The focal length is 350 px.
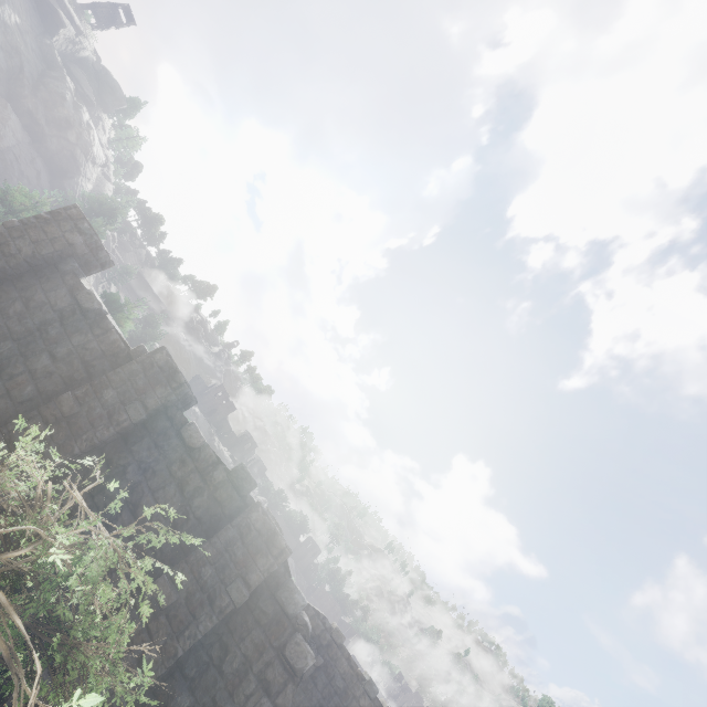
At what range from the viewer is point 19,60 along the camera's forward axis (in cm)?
4397

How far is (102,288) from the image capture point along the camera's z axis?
79.5 m

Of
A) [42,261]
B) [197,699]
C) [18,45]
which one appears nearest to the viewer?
[197,699]

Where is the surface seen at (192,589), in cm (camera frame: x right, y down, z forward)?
(-304, 446, 668)

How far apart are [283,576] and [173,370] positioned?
5.14m

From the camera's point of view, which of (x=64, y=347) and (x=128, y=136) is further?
(x=128, y=136)

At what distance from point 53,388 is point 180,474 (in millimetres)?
3441

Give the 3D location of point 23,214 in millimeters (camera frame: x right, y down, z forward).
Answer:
(-23583, -9915, 25281)

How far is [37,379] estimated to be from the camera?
7867 mm

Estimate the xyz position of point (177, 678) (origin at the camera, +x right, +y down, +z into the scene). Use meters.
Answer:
(-3.20, 5.91, 6.42)

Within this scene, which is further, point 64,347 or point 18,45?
point 18,45

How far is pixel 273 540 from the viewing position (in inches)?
289

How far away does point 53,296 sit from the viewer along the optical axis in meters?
8.74

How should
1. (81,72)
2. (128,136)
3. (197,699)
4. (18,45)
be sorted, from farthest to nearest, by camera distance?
1. (128,136)
2. (81,72)
3. (18,45)
4. (197,699)

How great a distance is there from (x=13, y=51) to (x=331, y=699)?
71.3 metres

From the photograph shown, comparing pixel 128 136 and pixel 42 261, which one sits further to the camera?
pixel 128 136

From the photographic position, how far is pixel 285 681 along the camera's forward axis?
267 inches

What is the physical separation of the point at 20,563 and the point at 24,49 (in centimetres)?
6982

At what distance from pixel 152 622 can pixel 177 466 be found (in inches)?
109

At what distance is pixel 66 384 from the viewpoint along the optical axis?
7.96 meters

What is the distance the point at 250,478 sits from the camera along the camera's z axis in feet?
26.3

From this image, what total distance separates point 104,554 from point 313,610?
53.5ft

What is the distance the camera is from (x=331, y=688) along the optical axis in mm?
14234
